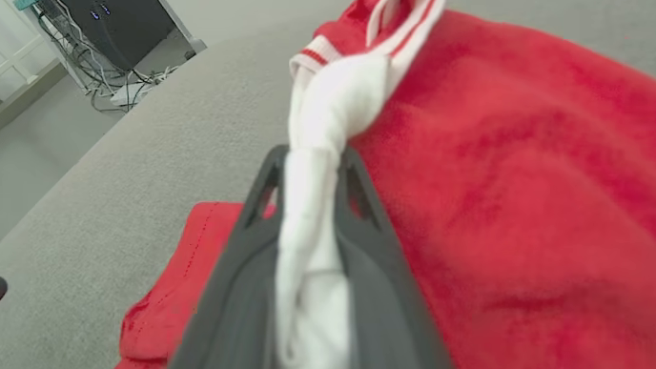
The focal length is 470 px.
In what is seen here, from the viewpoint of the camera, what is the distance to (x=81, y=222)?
374 millimetres

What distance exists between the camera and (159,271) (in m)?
0.274

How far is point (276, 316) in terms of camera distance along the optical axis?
0.241 feet

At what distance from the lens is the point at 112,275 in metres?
0.296

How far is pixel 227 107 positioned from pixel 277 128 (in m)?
0.095

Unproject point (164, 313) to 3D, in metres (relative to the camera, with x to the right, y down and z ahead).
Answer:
(-0.077, 0.060, 0.226)

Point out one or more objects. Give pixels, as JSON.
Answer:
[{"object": "garment", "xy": [616, 223]}]

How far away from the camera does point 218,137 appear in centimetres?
36.5

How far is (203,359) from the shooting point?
0.064m

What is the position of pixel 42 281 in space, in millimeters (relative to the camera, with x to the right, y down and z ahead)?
(-205, 70, 337)

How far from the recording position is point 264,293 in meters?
0.074

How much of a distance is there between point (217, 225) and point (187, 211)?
6.3cm

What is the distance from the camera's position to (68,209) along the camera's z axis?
0.407 metres
